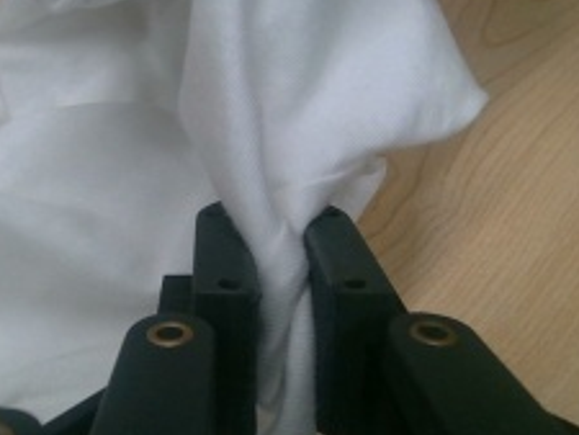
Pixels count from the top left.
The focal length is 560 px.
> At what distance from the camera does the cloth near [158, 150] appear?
136 mm
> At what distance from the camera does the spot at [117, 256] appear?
115 mm
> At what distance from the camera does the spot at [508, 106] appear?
167 mm
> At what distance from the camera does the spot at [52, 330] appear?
106 mm
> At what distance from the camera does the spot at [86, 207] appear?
123 mm
